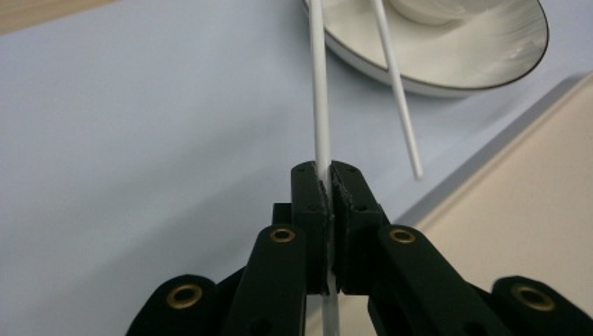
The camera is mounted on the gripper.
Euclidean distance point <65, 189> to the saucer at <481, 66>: 27.9 centimeters
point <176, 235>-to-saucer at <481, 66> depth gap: 6.1 centimeters
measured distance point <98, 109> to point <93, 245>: 8.4 centimeters
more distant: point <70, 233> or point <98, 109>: point <98, 109>
